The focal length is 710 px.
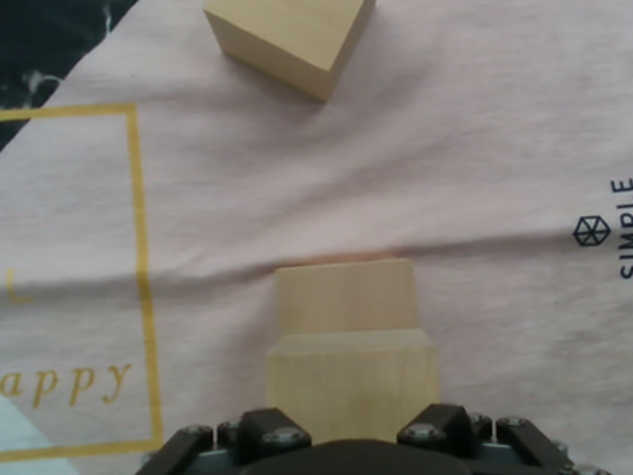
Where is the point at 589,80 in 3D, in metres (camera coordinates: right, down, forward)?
(0.143, -0.082, 0.361)

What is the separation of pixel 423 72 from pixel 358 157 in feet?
0.184

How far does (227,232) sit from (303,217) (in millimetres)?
39

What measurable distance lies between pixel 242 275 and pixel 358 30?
13.3cm

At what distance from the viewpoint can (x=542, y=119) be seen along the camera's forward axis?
1.183ft

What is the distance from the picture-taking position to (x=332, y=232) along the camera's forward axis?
14.17 inches

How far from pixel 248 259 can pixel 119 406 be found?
9.5 cm

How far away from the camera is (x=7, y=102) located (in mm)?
364

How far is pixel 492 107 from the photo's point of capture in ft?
1.186

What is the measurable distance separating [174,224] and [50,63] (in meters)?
0.102

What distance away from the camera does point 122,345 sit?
359 millimetres

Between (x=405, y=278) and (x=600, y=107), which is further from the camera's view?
(x=600, y=107)

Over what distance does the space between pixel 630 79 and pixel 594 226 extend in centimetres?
8.0

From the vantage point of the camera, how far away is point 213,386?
357 mm

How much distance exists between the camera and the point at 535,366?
35.7 cm

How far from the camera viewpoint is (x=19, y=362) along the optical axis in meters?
0.360

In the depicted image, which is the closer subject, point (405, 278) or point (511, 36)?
point (405, 278)

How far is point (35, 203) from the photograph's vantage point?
363 millimetres

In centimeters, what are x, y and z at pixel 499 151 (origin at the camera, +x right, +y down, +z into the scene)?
(9.5, -4.5, 36.0)

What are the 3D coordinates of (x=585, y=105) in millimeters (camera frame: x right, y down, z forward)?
(140, -69, 360)

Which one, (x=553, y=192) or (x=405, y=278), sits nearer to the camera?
(x=405, y=278)
